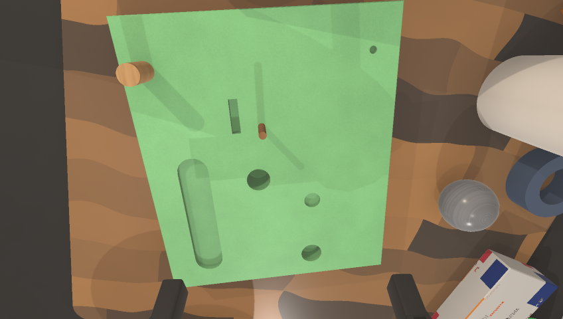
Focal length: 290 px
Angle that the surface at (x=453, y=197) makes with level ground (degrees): 78
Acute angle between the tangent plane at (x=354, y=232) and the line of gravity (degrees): 90
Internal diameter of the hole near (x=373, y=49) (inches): 0.2
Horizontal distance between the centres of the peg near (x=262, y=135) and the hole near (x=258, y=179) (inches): 1.5
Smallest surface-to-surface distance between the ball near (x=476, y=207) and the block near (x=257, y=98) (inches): 1.9
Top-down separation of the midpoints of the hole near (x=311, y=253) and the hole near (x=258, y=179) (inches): 2.9
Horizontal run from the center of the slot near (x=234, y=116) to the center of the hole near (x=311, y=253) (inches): 4.7
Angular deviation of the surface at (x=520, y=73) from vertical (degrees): 1
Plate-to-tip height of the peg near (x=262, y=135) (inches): 0.8
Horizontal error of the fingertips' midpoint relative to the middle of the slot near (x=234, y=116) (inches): 2.2
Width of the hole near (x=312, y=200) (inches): 0.4
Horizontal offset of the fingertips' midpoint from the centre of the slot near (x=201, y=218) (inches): 2.1
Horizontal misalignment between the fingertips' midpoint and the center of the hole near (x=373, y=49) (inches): 4.3
